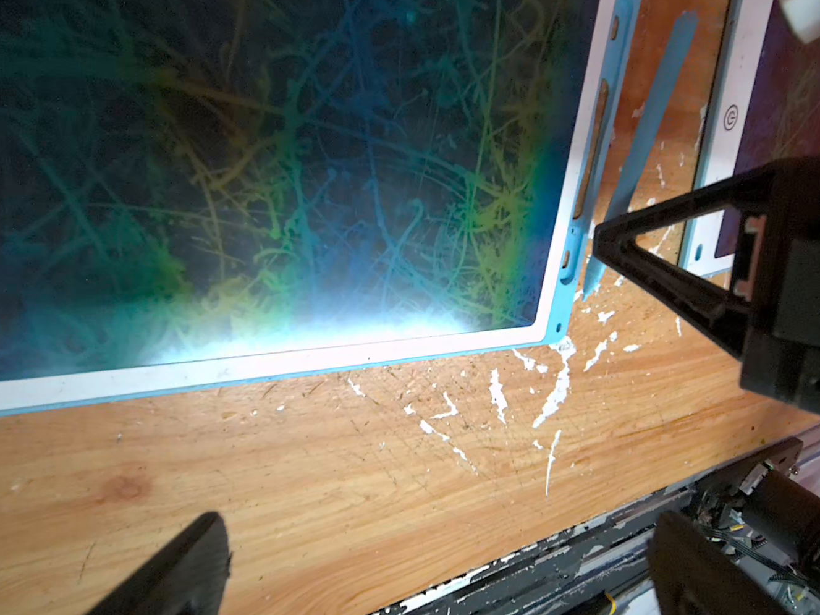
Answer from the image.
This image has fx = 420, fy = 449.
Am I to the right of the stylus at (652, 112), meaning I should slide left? nope
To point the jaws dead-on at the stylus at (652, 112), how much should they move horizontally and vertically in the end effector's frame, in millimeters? right by 110 mm, up by 72 mm
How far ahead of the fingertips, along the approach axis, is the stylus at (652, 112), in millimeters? ~166 mm
